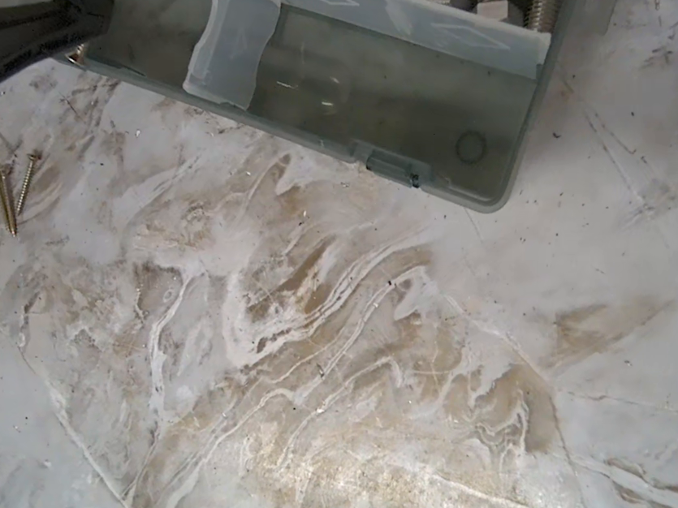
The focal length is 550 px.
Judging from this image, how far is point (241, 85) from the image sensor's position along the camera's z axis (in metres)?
0.303

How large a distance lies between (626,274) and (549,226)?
43mm

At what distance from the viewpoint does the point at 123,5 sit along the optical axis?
34.9cm

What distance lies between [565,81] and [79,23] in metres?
0.208

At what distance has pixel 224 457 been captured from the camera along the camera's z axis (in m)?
0.327

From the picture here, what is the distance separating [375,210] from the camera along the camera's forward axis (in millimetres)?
296

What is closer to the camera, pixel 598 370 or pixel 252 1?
pixel 598 370

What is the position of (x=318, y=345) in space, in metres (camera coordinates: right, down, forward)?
(-0.010, 0.049, 0.307)

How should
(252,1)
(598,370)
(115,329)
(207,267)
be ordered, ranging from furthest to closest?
(115,329), (207,267), (252,1), (598,370)

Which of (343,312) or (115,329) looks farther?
(115,329)

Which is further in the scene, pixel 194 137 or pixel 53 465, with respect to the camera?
pixel 53 465

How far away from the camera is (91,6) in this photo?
21.8cm

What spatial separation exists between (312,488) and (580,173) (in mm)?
216

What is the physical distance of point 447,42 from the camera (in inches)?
10.40

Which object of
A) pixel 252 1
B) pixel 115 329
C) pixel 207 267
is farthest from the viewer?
pixel 115 329

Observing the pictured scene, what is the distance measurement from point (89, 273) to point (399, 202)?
0.202 metres

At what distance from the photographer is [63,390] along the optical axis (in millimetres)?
368

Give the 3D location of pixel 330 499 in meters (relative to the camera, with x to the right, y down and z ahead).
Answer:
(-0.004, 0.131, 0.303)

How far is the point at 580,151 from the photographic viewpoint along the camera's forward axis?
0.852 feet

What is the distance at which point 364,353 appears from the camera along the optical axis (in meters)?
0.297

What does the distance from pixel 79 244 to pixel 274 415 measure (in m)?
0.160

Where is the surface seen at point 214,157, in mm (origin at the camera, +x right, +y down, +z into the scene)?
(-69, -50, 330)

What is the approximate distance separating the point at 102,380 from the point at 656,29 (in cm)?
35.9
